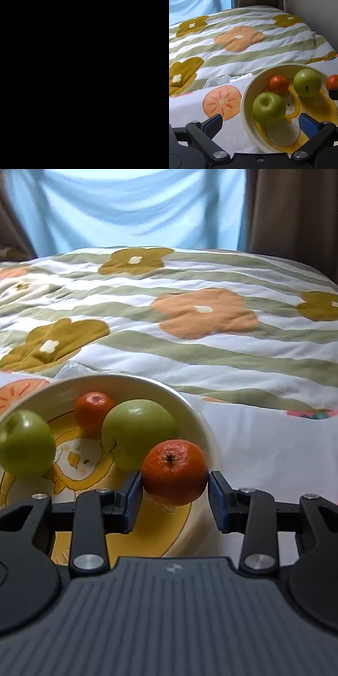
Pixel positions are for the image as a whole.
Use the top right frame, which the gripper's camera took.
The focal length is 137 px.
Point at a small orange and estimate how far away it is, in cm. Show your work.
Pixel: (279, 84)
Opposite edges: (269, 81), (288, 88)
Apparent size = √((288 − 269)² + (88 − 81)²) = 20 px
Physical size ≈ 3.7 cm
Distance from the camera = focal length × physical size ÷ apparent size = 137 × 3.7 ÷ 20 = 25.3 cm
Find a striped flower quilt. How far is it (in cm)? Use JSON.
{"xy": [230, 38], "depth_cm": 74.2}
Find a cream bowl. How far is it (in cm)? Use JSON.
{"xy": [244, 103], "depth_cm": 21.8}
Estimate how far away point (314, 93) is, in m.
0.235
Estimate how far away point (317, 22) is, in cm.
91.8
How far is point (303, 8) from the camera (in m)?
1.003
